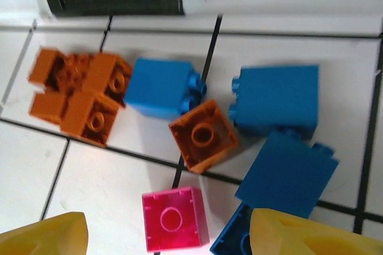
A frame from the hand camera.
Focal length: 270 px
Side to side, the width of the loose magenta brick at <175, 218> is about 3.5 cm.
